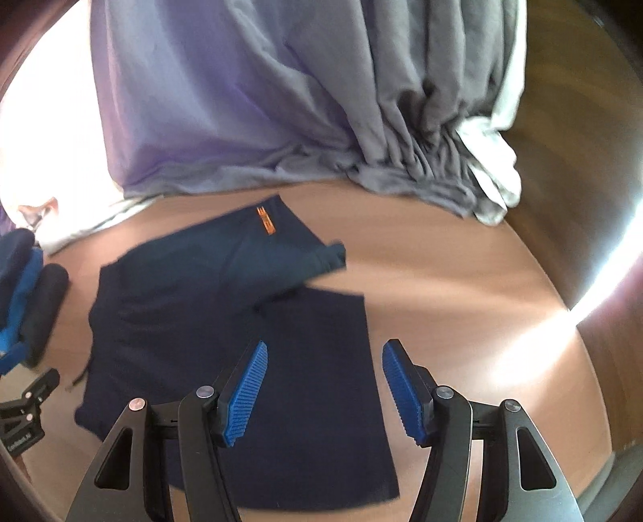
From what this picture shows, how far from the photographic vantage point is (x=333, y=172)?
17.00 inches

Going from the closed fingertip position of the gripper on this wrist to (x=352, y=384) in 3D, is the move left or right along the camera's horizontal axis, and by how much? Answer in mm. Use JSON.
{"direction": "right", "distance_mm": 25}

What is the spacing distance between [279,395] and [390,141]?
37.5cm

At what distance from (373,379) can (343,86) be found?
13.98 inches

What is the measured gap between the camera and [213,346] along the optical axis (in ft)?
0.718

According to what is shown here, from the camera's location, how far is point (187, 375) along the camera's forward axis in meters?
0.194

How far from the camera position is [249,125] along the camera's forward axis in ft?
1.195

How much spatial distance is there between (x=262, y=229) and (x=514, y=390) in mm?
386

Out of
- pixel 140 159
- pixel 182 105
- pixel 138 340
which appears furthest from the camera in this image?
pixel 140 159

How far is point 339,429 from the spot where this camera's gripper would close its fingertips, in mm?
111

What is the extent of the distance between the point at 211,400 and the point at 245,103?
444mm

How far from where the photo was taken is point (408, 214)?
0.373m

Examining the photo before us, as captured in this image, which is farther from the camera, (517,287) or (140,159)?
(140,159)

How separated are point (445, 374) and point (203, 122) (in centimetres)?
47.8

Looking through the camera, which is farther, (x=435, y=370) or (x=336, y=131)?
(x=336, y=131)

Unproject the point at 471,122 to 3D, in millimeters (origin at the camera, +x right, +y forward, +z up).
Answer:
(239, 290, 243)

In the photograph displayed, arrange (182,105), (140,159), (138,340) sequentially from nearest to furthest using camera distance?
(138,340) < (182,105) < (140,159)

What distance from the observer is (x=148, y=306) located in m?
0.236

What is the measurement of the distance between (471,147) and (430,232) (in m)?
0.168

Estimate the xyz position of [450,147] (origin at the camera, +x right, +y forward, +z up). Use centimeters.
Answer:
(21.0, 33.0, 20.8)

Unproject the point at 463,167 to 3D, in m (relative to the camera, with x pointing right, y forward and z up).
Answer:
(0.239, 0.345, 0.180)

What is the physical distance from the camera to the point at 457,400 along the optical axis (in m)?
0.067

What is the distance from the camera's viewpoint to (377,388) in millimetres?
203

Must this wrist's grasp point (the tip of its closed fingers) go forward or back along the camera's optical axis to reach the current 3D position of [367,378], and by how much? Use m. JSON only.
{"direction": "forward", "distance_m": 0.081}

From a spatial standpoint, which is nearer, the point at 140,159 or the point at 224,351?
the point at 224,351

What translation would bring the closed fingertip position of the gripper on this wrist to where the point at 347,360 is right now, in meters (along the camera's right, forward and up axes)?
(0.021, 0.092, -0.047)

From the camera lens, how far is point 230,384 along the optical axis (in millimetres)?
79
